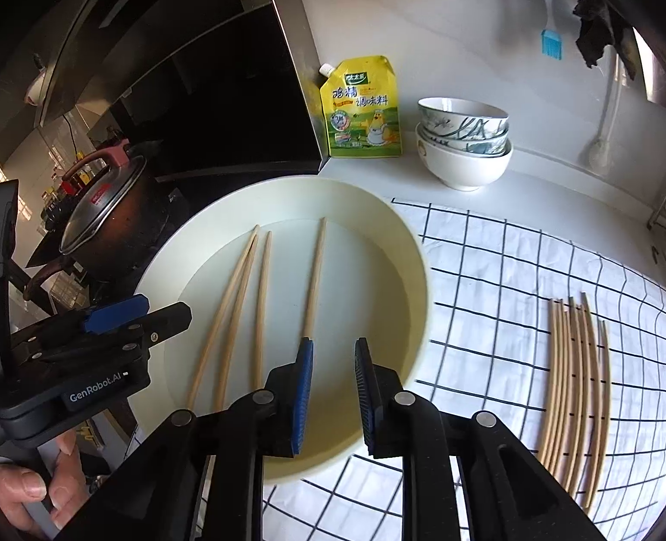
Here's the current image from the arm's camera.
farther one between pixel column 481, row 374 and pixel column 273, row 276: pixel column 273, row 276
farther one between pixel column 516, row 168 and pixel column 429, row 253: pixel column 516, row 168
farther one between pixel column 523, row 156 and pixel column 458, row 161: pixel column 523, row 156
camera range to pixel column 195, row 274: 30.0 cm
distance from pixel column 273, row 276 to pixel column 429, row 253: 16.8 cm
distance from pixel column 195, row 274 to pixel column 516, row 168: 50.7 cm
